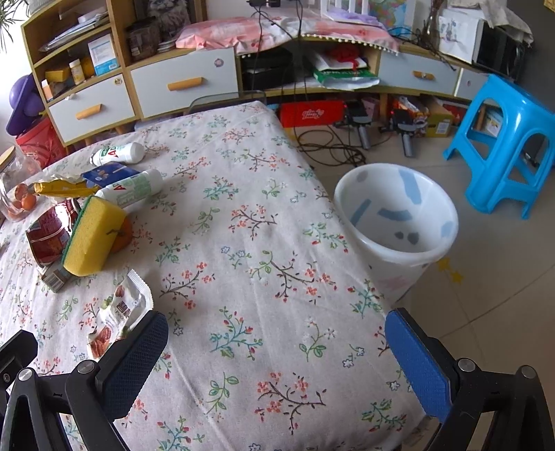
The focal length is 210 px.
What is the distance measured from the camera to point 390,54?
0.698 m

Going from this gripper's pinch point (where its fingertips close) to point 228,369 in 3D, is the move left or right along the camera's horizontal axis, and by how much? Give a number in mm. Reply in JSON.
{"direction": "left", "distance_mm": 43}

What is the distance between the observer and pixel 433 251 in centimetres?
26.1

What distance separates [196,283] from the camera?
0.244m

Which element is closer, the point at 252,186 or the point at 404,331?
the point at 404,331

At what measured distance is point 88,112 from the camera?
64.5 centimetres

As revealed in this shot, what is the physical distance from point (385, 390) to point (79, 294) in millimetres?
382

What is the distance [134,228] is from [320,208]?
26.8 centimetres

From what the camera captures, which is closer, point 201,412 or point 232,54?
point 201,412

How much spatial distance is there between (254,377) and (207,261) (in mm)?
139

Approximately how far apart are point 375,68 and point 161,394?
115.4 cm

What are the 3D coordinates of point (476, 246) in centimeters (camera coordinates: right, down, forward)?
(65.1, 5.1, 55.8)

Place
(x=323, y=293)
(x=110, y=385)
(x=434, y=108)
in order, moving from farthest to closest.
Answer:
1. (x=434, y=108)
2. (x=323, y=293)
3. (x=110, y=385)

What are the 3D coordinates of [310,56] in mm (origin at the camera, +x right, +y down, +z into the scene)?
(141, -703, 751)

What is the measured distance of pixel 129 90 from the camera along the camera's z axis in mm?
655

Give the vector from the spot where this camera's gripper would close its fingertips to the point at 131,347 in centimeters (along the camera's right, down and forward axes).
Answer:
(-5.5, 0.7, -6.1)

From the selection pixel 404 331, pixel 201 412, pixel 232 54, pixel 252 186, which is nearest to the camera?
pixel 404 331

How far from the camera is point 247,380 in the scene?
177mm

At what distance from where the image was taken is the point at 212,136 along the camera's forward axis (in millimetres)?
426

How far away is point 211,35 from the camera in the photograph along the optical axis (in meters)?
0.608

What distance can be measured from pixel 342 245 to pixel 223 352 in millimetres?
171

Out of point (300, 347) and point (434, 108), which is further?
point (434, 108)

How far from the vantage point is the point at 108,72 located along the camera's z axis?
575 millimetres

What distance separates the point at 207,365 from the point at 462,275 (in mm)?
664

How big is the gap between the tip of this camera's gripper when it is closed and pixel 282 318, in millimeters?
96

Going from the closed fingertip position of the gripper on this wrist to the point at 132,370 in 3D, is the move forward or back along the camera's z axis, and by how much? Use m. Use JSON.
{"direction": "back", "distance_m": 0.064}

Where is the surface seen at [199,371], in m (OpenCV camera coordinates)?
(-0.070, 0.130, 0.183)
